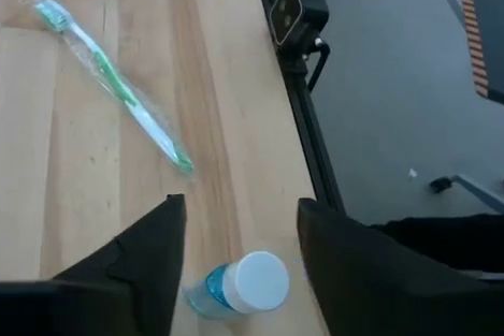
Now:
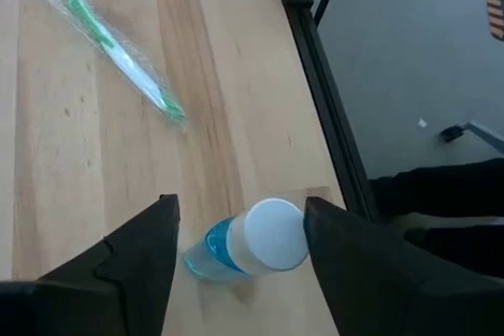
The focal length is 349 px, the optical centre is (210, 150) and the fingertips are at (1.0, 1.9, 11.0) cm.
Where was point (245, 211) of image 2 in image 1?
[238, 260]
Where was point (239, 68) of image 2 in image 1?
[241, 127]
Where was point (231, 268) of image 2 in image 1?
[226, 307]
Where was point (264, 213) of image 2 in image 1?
[253, 263]
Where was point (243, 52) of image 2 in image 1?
[246, 114]
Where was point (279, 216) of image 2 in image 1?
[265, 266]
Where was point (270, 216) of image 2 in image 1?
[257, 266]
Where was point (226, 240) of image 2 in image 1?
[222, 283]
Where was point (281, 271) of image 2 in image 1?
[266, 311]
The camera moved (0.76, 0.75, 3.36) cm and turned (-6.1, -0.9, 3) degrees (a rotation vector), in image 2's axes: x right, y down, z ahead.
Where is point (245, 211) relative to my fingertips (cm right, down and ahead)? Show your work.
Match in image 1: (238, 260)
Lens distortion: small
With the camera's turn undone = (238, 260) rotated by (6.1, 0.9, -3) degrees = (247, 219)
Shift in y = 219 - 211 = 8 px, too small to triangulate
Depth ~ 11.4 cm
Right of the camera = (x - centre x) * depth / focal length = (245 - 210) * 11.4 / 349 = 1.1 cm
Down from the camera = (y - centre y) * depth / focal length = (211 - 150) * 11.4 / 349 = 2.0 cm
Offset = (right, down, depth) - fingertips = (1.1, 2.0, 11.4) - (1.0, 1.9, 11.0) = (0.1, 0.1, 0.4) cm
Between the fingers? yes
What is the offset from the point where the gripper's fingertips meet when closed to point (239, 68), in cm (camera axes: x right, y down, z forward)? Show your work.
Match in image 1: (241, 127)
Lens distortion: small
With the camera's turn undone = (241, 127) rotated by (6.1, 0.9, -3) degrees = (245, 87)
Shift in y = 87 - 68 = 19 px
Pixels from centre = 87 - 150 = -63 px
Depth = (focal length * move down - pixels from centre * move ahead) / shift = (349 * 0.75 - (-63) * 3.36) / 19 = (261.75 - (-211.68)) / 19 = 473.43 / 19 = 24.9 cm
Right of the camera = (x - centre x) * depth / focal length = (239 - 210) * 24.9 / 349 = 2.1 cm
Down from the camera = (y - centre y) * depth / focal length = (68 - 150) * 24.9 / 349 = -5.9 cm
Offset = (right, down, depth) - fingertips = (2.1, -5.9, 24.9) - (1.0, 1.9, 11.0) = (1.1, -7.8, 13.9) cm
Between the fingers? no
